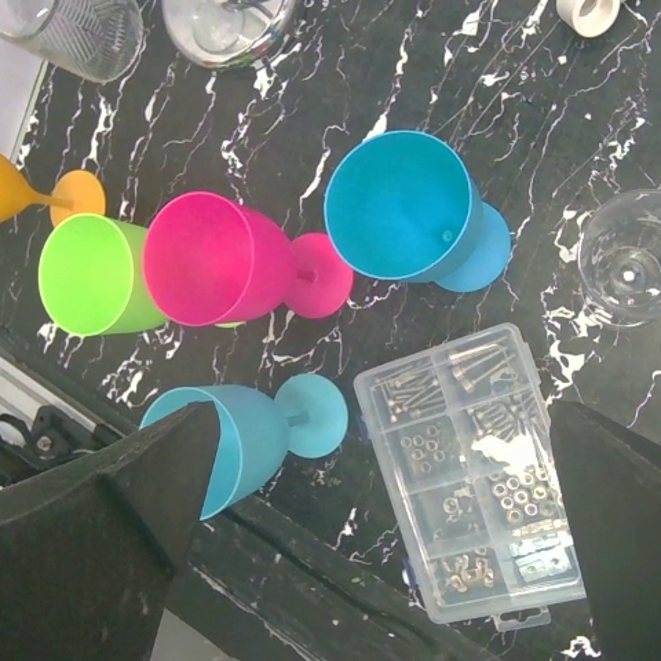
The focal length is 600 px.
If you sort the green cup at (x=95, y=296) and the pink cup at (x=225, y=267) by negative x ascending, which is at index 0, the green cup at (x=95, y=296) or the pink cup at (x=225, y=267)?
The pink cup.
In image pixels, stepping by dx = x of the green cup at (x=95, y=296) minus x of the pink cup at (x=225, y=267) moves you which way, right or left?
Left.
